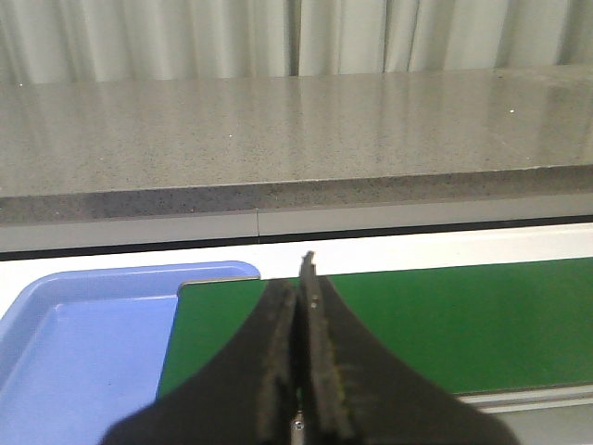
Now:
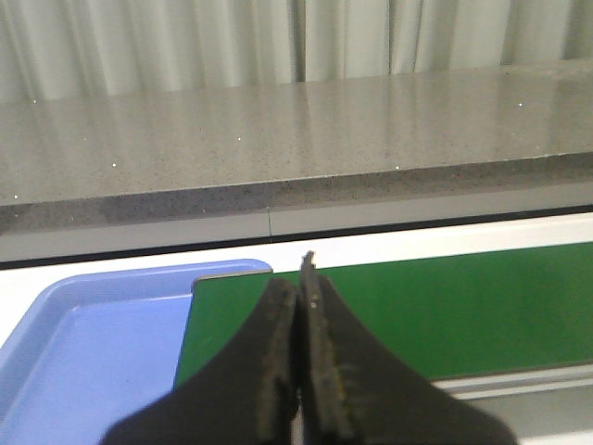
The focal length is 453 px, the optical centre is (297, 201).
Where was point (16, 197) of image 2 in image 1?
[0, 189]
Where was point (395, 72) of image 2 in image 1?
[389, 70]
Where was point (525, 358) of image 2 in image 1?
[506, 377]
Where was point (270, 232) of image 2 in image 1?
[258, 232]
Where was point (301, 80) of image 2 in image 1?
[294, 74]
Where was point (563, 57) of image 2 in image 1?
[557, 63]
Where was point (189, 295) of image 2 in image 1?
[174, 296]
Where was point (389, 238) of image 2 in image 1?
[377, 243]
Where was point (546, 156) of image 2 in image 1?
[535, 167]
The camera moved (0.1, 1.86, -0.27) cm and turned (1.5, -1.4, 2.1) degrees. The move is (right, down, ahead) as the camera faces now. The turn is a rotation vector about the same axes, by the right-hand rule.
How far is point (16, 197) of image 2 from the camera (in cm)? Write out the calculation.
In image 1: (0, 189)
Lens distortion: small
Corrected for the turn = (0, 189) rotated by (-1.5, 1.4, -2.1) degrees = (16, 211)
Parallax in y = 211 - 197 = 14 px
Pixels from centre = 211 - 201 = 10 px
Depth = (focal length * move down - pixels from centre * move ahead) / parallax = (453 * 1.86 - 10 * (-0.27)) / 14 = (842.58 - (-2.7)) / 14 = 845.28 / 14 = 60.4 cm
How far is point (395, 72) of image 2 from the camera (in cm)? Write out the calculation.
In image 1: (389, 70)
Lens distortion: small
Corrected for the turn = (389, 70) rotated by (-1.5, 1.4, -2.1) degrees = (395, 79)
Parallax in y = 79 - 72 = 7 px, too small to triangulate
Depth by eye ~ 123.7 cm
